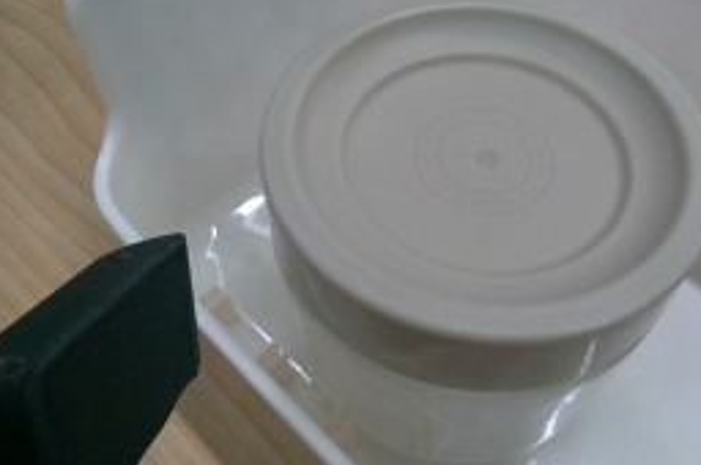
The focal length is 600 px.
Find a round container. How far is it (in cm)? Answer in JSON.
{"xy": [486, 160], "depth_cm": 10.8}
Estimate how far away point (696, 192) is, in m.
0.10
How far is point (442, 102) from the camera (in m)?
0.12
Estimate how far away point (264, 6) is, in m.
0.16
